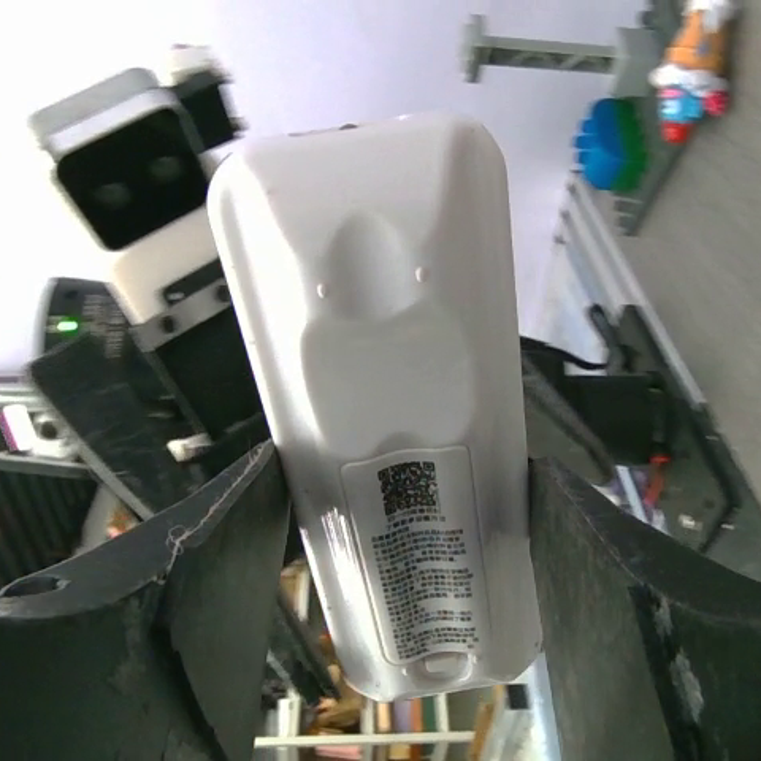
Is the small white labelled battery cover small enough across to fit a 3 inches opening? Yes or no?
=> yes
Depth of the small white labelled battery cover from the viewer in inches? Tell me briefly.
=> The small white labelled battery cover appears at a camera distance of 4.3 inches.
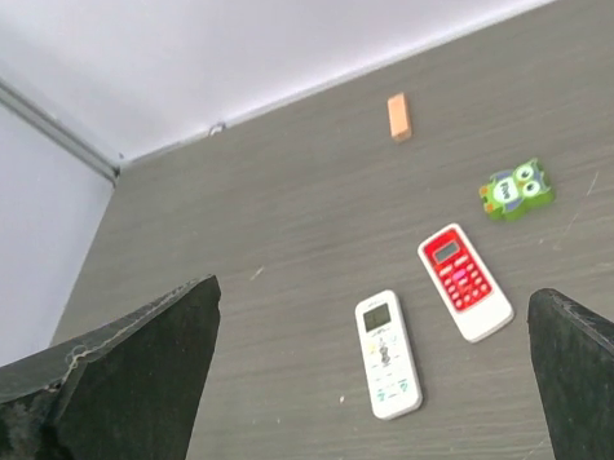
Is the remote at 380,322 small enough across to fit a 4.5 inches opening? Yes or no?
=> yes
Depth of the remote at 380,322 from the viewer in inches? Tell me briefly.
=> The remote at 380,322 appears at a camera distance of 22.9 inches.
